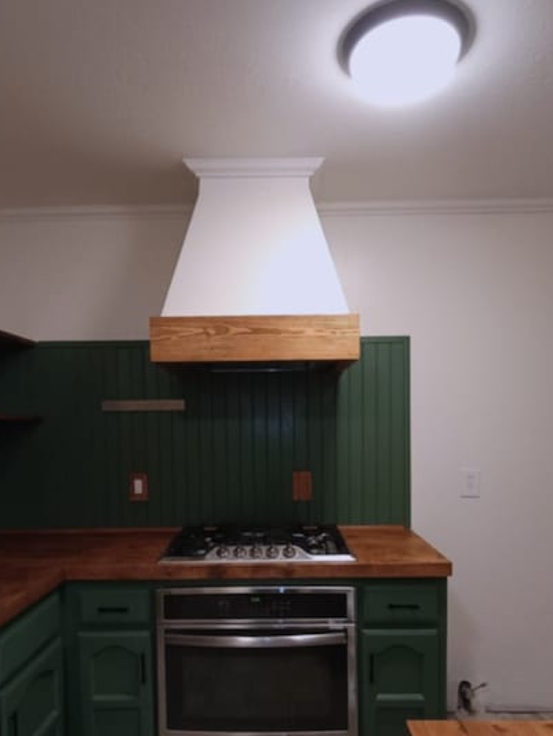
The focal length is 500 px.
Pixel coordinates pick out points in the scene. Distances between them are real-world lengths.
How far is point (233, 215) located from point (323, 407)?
37.1 inches

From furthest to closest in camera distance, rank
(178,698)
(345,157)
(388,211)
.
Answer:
(388,211) → (345,157) → (178,698)

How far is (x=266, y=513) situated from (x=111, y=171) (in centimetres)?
166

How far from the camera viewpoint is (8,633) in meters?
1.41

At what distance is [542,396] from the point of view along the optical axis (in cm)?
247

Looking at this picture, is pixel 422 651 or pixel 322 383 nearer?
pixel 422 651

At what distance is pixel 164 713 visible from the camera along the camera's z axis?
172 centimetres

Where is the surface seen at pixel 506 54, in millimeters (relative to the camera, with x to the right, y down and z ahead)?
(656, -868, 1625)

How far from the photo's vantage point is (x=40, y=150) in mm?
2122

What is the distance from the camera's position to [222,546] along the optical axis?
2.02 m

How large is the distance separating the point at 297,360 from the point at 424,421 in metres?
0.88

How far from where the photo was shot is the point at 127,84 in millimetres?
1744

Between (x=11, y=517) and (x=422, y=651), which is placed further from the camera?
(x=11, y=517)

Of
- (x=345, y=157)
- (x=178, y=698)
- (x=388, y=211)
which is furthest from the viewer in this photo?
(x=388, y=211)

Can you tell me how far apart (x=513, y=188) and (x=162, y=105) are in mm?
1590

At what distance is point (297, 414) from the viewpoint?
2471 millimetres

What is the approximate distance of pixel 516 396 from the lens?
97.4 inches

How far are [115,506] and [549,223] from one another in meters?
2.51

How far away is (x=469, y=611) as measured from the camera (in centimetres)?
231

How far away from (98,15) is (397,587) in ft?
6.48

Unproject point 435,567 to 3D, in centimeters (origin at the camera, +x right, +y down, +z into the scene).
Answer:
(59, 75, 178)

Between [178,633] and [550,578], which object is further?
[550,578]

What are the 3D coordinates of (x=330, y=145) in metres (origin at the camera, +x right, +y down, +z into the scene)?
(0.20, -0.82, 2.11)
